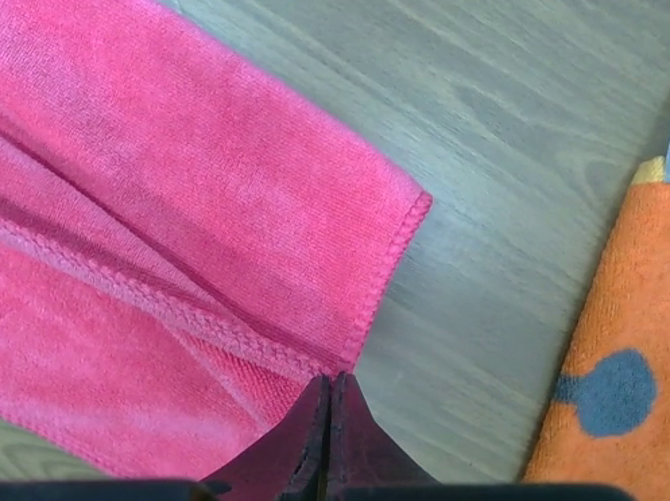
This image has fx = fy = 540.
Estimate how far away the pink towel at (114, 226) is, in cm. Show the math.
Real span ≈ 16.4 cm
Endpoints: (18, 423), (208, 36)
Span in the image = sqrt((208 - 18)^2 + (423 - 36)^2) = 431 px
Depth = focal length * real span / span in the image = 540 * 16.4 / 431 = 20.5 cm
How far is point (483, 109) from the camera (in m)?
0.192
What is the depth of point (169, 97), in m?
0.184
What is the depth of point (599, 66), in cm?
19.1
